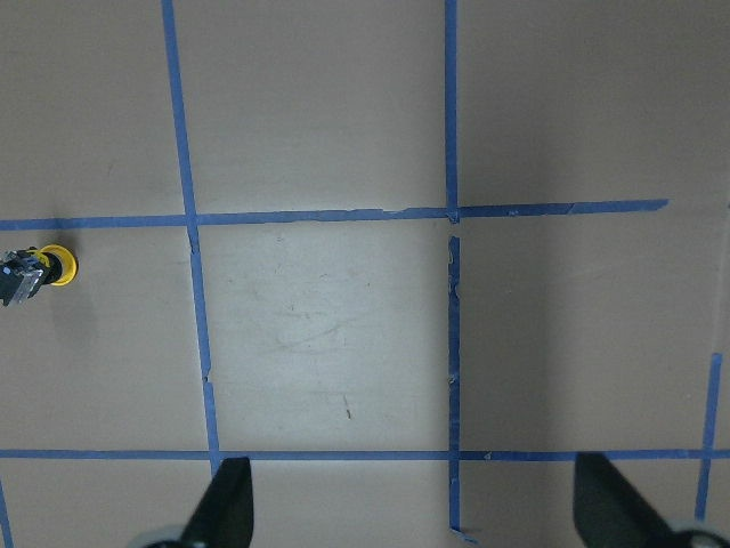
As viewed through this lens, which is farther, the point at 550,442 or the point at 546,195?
the point at 550,442

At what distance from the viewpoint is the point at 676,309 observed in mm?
474

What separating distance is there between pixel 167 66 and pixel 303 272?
210mm

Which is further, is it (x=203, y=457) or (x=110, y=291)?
(x=203, y=457)

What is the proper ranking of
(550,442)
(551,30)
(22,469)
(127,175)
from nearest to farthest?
(551,30)
(127,175)
(550,442)
(22,469)

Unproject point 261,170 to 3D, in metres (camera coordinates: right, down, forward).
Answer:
(-0.099, -0.091, 0.468)

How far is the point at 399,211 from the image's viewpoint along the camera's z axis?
0.469m

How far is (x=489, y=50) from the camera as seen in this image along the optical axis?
43.5cm

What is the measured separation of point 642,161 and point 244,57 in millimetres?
346

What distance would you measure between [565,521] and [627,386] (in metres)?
0.152

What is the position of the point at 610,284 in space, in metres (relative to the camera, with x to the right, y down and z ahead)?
(0.210, 0.010, 0.473)

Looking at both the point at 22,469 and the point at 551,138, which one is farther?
the point at 22,469

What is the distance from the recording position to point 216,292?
0.496 metres

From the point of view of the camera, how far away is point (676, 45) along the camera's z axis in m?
0.425

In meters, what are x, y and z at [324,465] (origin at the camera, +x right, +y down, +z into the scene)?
(-0.049, 0.190, 0.528)

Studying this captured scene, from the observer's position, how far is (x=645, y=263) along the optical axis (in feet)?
1.530

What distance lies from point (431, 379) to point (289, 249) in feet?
0.591

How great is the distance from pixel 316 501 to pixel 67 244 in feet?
1.134

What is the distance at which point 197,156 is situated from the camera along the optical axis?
46.8cm

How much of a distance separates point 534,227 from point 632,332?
0.437 ft

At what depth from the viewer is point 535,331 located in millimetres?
486

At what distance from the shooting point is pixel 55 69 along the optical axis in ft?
1.502

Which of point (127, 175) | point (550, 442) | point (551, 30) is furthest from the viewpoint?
point (550, 442)
